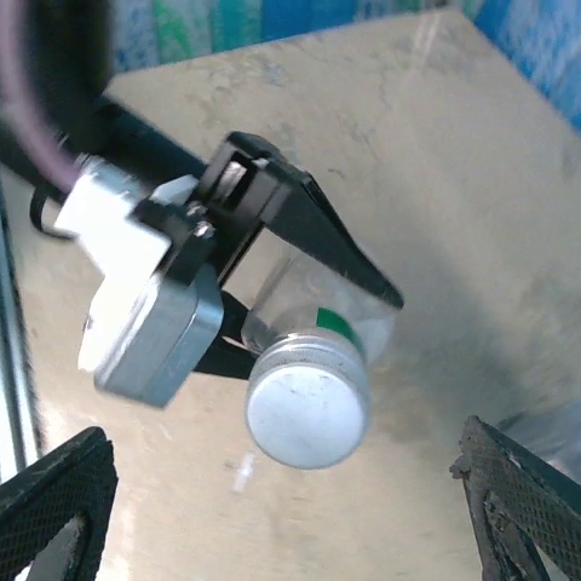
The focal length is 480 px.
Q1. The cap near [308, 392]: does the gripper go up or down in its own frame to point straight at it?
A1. down

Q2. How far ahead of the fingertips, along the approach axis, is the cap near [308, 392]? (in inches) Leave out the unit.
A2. 1.7

